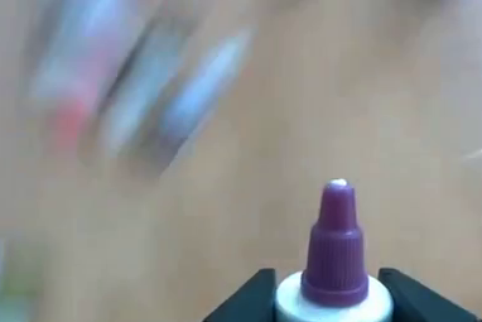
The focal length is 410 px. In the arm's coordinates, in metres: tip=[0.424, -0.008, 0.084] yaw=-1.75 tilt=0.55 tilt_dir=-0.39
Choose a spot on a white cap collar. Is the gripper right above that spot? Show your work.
White cap collar: at (335, 317)
Going straight down, the gripper lands at: (337, 293)
Gap right in the picture ≈ -0.007 m
Gap up in the picture ≈ -0.004 m
Picture right, in the arm's axes = (cos(yaw), sin(yaw)) = (cos(-1.75), sin(-1.75)) = (-0.178, -0.984)
Picture up, in the arm's axes = (-sin(yaw), cos(yaw)) = (0.984, -0.178)
Move = gap right × picture right + gap up × picture up = -0.007 × (-0.178, -0.984) + (-0.004) × (0.984, -0.178) = (-0.003, 0.008) m
New position = tip + move = (0.424, -0.008) + (-0.003, 0.008) = (0.421, 0.000) m
Length of the move = √((-0.003)² + 0.008²) = 0.009 m
Lined up (within 0.02 m)? 0.009 < 0.02, so yes
